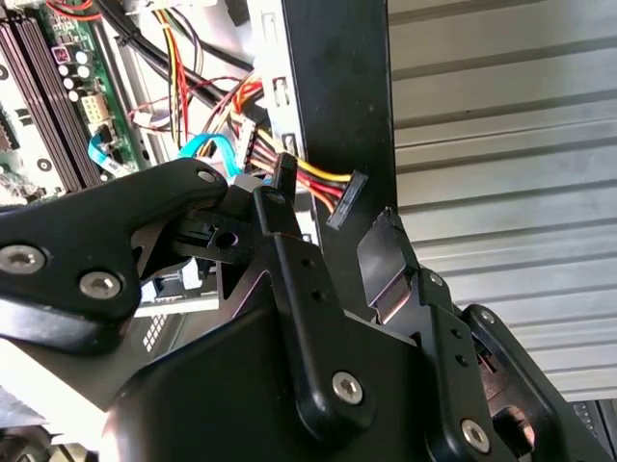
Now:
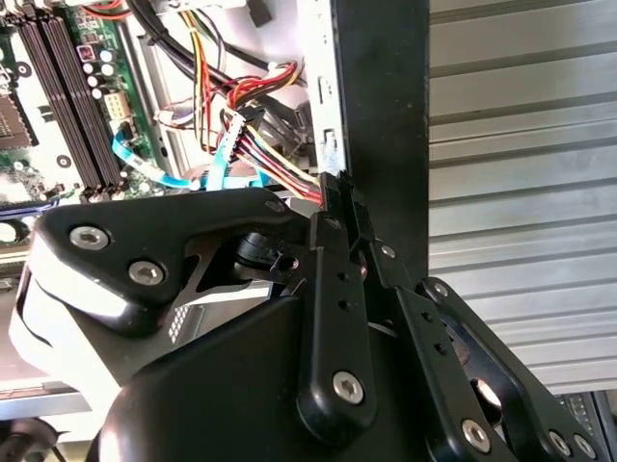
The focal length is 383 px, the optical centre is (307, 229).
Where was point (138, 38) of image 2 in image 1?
[115, 38]
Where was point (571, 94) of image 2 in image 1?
[566, 93]
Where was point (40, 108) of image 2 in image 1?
[17, 111]
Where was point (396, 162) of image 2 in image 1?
[360, 168]
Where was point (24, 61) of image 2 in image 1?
[1, 63]
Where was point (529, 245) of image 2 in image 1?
[525, 250]
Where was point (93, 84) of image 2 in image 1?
[70, 86]
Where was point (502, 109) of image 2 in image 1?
[494, 108]
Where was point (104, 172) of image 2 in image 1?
[85, 176]
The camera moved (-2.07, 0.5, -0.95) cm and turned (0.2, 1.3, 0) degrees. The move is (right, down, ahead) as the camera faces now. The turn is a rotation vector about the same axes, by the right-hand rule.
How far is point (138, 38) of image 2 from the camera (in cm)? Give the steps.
Match in image 1: (115, 38)
Lens distortion: small
Corrected for the turn = (115, 38) rotated by (-0.2, -1.3, 0) degrees = (104, 37)
Parallax in x = 104 − 138 = -34 px
Pixels from centre = 104 − 307 = -203 px
Depth = (focal length × move right − pixels from centre × move ahead) / parallax = (383 × (-2.07) − (-203) × (-0.95)) / (-34) = (-792.81 − 192.85) / (-34) = -985.66 / (-34) = 29.0 cm
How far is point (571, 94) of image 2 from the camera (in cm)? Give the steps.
Match in image 1: (566, 93)
Lens distortion: small
Corrected for the turn = (566, 93) rotated by (-0.2, -1.3, 0) degrees = (553, 97)
Parallax in x = 553 − 571 = -18 px
Pixels from centre = 553 − 307 = 246 px
Depth = (focal length × move right − pixels from centre × move ahead) / parallax = (383 × (-2.07) − 246 × (-0.95)) / (-18) = (-792.81 − (-233.7)) / (-18) = -559.11 / (-18) = 31.1 cm
